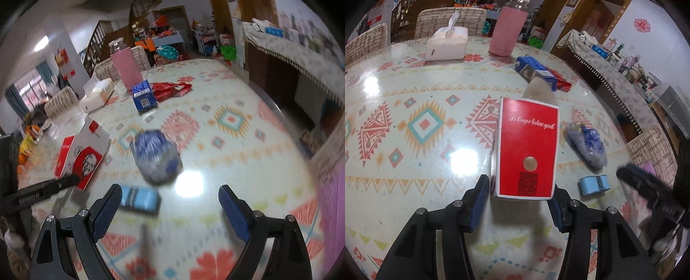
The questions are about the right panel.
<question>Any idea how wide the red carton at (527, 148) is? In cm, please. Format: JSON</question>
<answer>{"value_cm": 4.0}</answer>
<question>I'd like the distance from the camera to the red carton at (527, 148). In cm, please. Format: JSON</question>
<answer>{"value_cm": 8.1}</answer>
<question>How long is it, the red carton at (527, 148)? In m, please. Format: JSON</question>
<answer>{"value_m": 0.066}</answer>
